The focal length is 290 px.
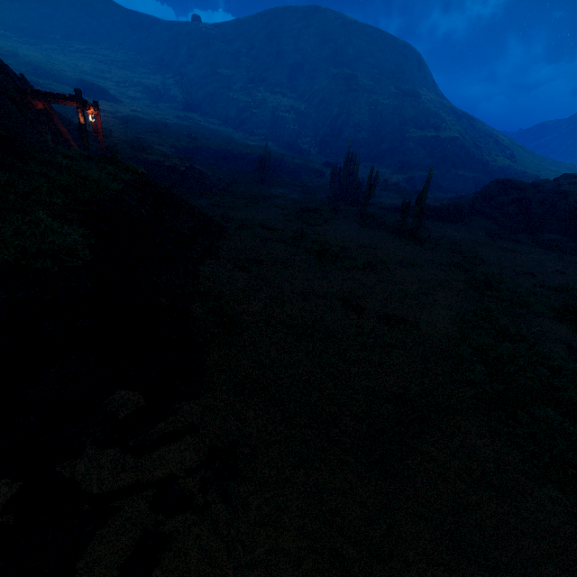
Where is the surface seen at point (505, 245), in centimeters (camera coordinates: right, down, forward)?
(1332, -263, 1772)

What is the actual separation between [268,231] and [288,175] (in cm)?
2773

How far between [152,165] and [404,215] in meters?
17.9

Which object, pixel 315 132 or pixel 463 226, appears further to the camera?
pixel 315 132

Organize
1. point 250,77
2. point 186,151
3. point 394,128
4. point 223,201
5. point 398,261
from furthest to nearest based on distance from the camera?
point 250,77
point 394,128
point 186,151
point 223,201
point 398,261

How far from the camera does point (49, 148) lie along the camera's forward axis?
9.49 metres

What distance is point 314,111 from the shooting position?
63.0 m

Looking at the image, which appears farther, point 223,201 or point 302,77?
point 302,77

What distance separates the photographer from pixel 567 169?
255 ft

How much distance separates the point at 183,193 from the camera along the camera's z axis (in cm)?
2144

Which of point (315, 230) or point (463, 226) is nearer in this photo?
point (315, 230)

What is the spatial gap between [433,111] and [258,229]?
220ft

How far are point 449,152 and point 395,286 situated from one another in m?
55.0

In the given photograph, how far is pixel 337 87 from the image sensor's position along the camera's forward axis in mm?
65188

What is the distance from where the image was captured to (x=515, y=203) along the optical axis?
23.5 metres

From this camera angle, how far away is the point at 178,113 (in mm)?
56375

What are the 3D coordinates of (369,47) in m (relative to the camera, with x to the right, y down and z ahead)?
(21.96, -65.62, 78.50)

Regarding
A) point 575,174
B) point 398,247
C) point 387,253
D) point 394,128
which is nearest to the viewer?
point 387,253

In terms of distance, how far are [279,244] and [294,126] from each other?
56914mm

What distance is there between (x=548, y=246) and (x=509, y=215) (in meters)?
5.39

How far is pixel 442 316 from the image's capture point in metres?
8.32

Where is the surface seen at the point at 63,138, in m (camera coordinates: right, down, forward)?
(-12.82, -8.55, 16.44)

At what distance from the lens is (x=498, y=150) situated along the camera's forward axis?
6350 cm
